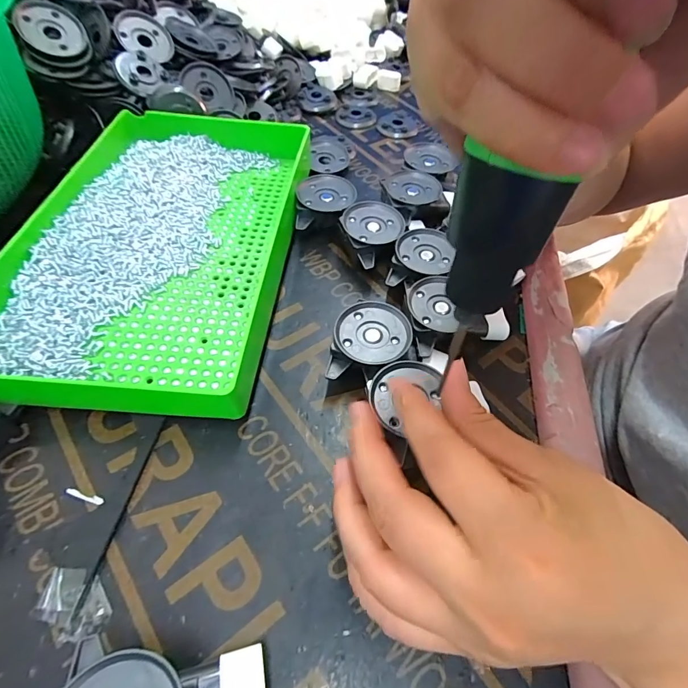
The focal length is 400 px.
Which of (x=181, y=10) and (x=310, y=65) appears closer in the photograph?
(x=181, y=10)

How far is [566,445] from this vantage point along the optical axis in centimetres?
19.8

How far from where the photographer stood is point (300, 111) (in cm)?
41.4

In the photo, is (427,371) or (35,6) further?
(35,6)

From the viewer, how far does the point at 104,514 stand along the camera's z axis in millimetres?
194

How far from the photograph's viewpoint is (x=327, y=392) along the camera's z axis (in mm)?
230

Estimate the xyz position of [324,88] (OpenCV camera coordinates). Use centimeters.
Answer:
(-1.9, -27.0, 43.1)

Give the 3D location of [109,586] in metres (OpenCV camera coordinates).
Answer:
(-0.100, 0.105, 0.180)

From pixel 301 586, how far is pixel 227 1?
608 mm

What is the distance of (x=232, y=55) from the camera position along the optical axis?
407 millimetres

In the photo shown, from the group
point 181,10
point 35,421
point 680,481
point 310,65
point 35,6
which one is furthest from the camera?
point 310,65

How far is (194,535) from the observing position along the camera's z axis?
0.621 feet

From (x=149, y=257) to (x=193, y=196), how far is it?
0.063 m

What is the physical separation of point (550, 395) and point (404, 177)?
19.7cm

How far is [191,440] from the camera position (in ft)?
0.710

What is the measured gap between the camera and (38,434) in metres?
0.221

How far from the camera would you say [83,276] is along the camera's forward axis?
0.255 metres

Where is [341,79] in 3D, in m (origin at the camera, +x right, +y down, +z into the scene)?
(0.000, -0.286, 0.437)

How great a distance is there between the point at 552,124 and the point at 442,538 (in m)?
0.118

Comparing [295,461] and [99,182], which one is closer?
[295,461]

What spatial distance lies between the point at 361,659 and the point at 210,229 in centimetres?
26.5

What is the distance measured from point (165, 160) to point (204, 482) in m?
0.242

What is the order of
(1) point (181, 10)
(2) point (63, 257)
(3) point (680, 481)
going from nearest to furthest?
(3) point (680, 481)
(2) point (63, 257)
(1) point (181, 10)
